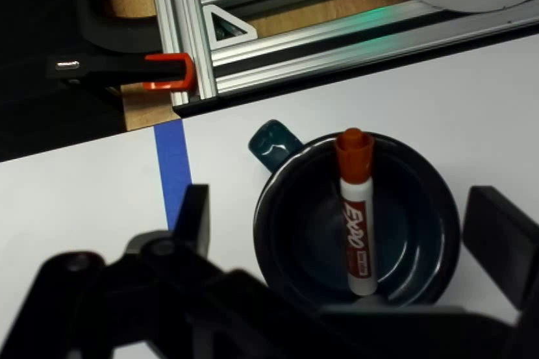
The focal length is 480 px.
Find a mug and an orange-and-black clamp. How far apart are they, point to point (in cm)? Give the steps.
Mug: at (298, 217), depth ≈ 29.7 cm
Orange-and-black clamp: at (162, 71), depth ≈ 35.1 cm
Gap in the image plane ≈ 13.7 cm
Depth gap = 35.1 - 29.7 = 5.4 cm
Distance = sqrt(gap in the image plane^2 + depth gap^2) = sqrt(13.7^2 + 5.4^2) = 14.7 cm
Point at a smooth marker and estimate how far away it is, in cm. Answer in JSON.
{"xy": [353, 142], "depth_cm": 23.2}
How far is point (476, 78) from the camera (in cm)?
33.4
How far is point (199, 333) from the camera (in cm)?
9.6
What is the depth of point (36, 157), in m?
0.384
